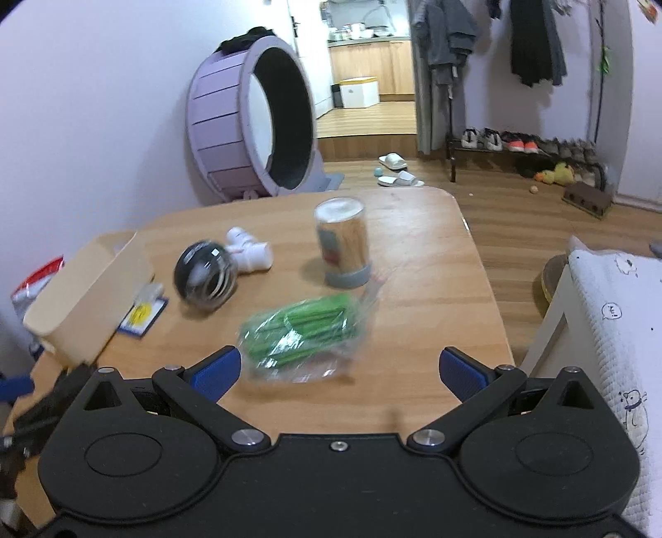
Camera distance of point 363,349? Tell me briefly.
Maybe 223mm.
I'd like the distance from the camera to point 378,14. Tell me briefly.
Roughly 2411mm from the viewpoint.
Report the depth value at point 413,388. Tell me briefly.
It's 192mm away.
